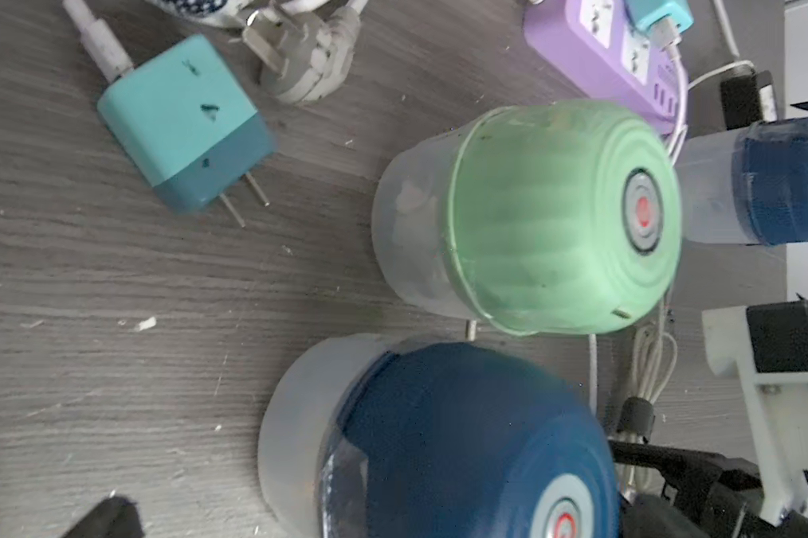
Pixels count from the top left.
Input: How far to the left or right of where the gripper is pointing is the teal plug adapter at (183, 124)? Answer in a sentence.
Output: Taken left-right from the claw, the teal plug adapter at (183, 124) is located 6.2 cm left.
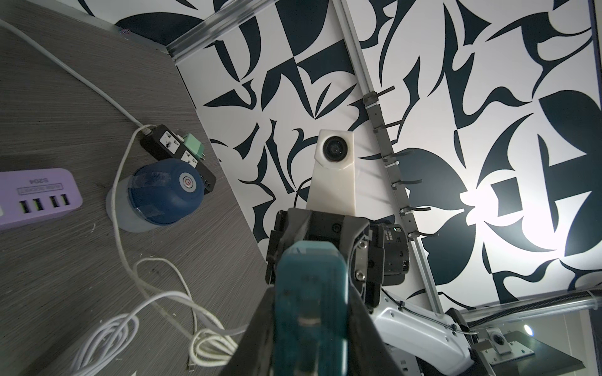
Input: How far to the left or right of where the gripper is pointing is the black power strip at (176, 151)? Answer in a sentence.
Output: Taken left-right from the claw, the black power strip at (176, 151) is located 26.1 cm left.
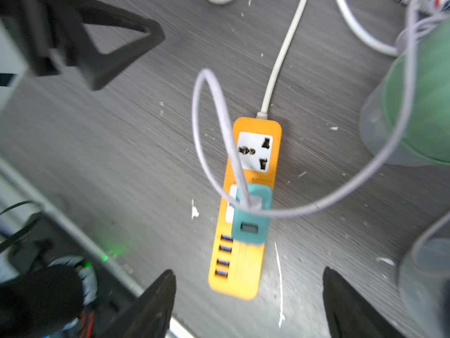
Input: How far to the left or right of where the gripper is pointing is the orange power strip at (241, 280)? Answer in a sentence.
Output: Taken left-right from the claw, the orange power strip at (241, 280) is located 1.1 cm left.
